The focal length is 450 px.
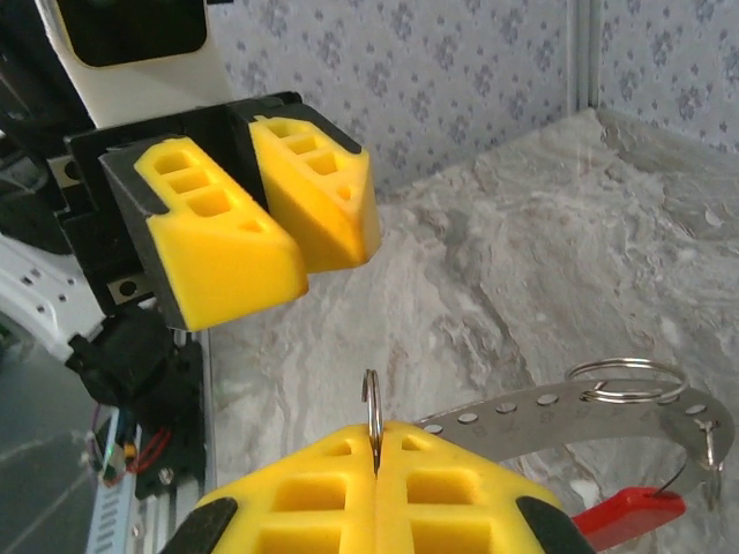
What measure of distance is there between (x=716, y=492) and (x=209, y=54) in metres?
0.399

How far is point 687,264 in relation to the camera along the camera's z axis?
1.528 ft

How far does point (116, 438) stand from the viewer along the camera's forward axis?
0.494m

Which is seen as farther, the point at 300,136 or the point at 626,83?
the point at 626,83

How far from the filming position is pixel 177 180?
0.121 m

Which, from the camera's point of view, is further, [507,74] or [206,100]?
[507,74]

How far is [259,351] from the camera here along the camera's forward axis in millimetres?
551

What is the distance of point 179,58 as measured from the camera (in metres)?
0.151

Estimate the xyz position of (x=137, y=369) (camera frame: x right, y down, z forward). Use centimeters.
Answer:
(-21.9, 8.7, 42.1)

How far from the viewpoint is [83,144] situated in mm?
137

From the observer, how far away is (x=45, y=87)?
186 millimetres

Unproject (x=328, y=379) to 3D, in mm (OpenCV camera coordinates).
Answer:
(-46, 110, 489)

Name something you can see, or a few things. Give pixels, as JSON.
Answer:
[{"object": "smaller split ring", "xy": [373, 410]}, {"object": "flat perforated metal strip", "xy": [520, 409]}]

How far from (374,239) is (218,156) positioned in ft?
0.242

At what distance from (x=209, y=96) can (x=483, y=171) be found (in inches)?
24.05

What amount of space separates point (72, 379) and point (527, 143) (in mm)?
768

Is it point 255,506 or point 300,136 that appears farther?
point 300,136

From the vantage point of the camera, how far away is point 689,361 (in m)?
0.389
